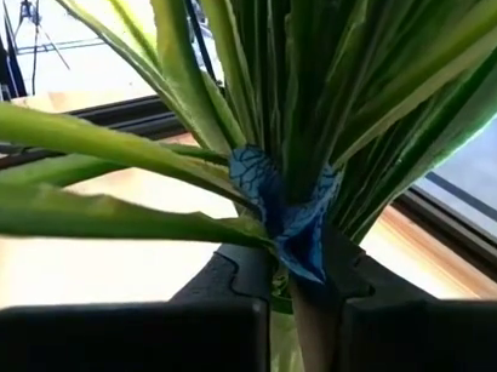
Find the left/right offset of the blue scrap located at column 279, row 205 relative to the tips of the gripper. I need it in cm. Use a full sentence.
The TCP must translate sideways to align with the blue scrap located at column 279, row 205, by 0.3 cm left.
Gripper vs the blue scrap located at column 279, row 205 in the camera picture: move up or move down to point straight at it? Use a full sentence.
To aim directly at the blue scrap located at column 279, row 205, the end effector must shift, in its own camera frame, up.
